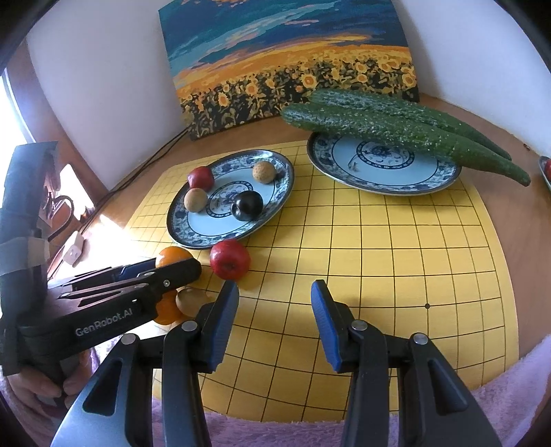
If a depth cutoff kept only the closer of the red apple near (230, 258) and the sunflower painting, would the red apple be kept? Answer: yes
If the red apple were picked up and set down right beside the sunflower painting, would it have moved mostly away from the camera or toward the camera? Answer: away from the camera
